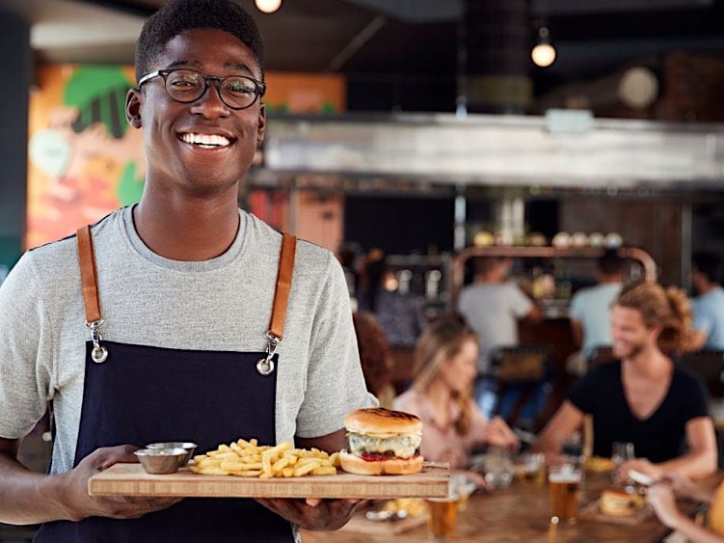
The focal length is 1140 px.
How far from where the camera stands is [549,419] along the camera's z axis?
8.58 meters

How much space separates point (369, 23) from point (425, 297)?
279 centimetres

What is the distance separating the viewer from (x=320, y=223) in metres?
14.2

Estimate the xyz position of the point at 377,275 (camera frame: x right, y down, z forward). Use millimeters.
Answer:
(106, 26, 7832)

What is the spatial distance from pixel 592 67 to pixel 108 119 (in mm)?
5872

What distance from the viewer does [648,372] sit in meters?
4.52

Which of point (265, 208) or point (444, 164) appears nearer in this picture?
point (444, 164)

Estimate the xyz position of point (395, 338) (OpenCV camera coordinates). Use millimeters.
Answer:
(231, 455, 7832)

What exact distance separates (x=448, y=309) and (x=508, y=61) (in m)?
2.21

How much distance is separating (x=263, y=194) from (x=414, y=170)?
4645mm

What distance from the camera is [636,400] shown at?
4.51 metres

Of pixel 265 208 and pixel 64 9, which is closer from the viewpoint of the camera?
pixel 64 9

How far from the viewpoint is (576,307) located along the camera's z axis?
785cm

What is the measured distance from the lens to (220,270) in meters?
1.48

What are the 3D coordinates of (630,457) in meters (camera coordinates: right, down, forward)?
(0.95, 0.66, 4.05)

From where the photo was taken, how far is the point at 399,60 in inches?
524

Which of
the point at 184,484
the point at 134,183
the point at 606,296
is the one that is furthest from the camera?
the point at 134,183

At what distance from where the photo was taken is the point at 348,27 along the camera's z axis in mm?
11289

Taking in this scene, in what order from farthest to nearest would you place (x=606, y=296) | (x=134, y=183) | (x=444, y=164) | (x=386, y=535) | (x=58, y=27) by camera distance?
(x=134, y=183)
(x=58, y=27)
(x=444, y=164)
(x=606, y=296)
(x=386, y=535)

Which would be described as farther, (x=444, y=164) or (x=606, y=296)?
(x=444, y=164)

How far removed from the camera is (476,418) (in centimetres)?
459

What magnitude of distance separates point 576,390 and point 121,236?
3.44 m

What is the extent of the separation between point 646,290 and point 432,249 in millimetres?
7405
